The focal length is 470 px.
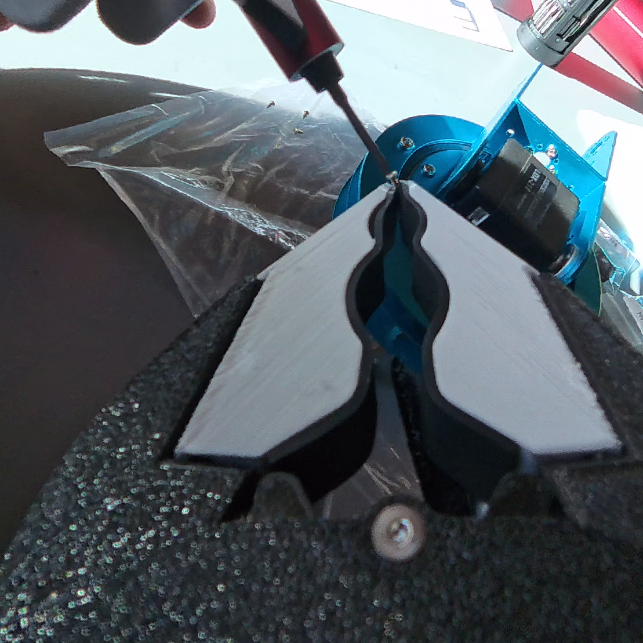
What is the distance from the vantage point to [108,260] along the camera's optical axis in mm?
207

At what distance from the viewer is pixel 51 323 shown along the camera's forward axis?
194mm

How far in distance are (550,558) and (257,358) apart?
51 mm

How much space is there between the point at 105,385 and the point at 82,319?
2.7cm

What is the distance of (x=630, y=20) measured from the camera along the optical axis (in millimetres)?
411

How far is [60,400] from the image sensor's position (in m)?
0.187

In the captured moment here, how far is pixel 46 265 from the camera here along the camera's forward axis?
19.9cm

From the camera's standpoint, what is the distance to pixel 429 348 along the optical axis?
3.13 inches

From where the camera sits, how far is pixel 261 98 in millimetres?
260

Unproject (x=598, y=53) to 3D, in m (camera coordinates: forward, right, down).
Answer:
(0.448, 0.320, -0.310)

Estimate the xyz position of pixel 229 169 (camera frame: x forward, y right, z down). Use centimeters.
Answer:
(23.8, -4.5, -7.9)

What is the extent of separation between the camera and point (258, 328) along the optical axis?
8.8 centimetres

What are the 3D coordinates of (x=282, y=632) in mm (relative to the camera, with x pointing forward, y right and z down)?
(52, -3, 28)

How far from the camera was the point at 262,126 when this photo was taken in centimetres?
25.4

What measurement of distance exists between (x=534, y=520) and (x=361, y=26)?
1.176 feet
